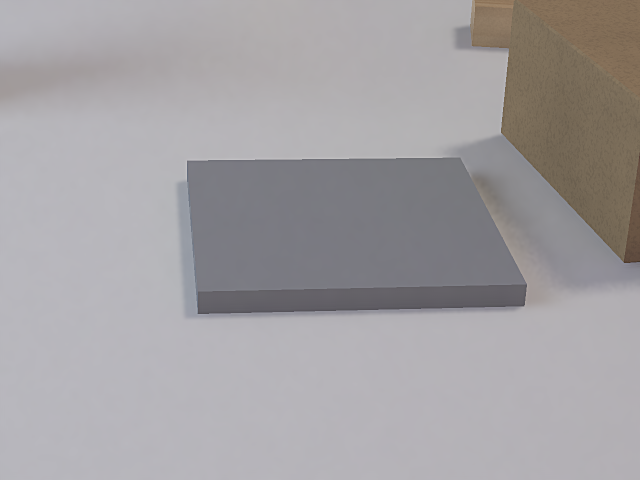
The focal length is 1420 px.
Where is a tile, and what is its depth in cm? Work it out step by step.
Pixel: (345, 237)
Opposite edges: (192, 237), (498, 230)
Apparent size = √((498 − 192)² + (237 − 230)²) = 306 px
True size ≈ 10.1 cm
Depth = focal length × true size / apparent size = 1420 × 10.1 / 306 = 46.9 cm
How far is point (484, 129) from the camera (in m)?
0.572
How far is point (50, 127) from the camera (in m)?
0.557
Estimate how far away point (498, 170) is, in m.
0.534
